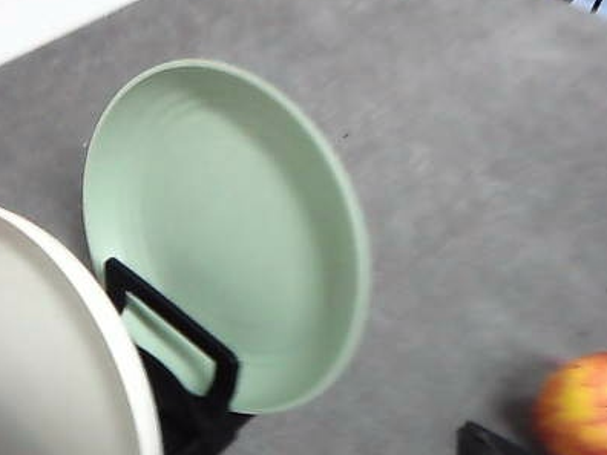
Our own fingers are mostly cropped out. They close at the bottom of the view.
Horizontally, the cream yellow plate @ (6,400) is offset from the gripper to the left.
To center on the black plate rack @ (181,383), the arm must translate left.
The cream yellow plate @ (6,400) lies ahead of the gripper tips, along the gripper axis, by 189 mm.
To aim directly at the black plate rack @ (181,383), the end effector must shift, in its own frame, down.
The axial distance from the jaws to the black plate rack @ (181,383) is 267 mm.
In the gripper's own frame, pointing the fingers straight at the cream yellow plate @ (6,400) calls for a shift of 106 mm left and 90 mm down.
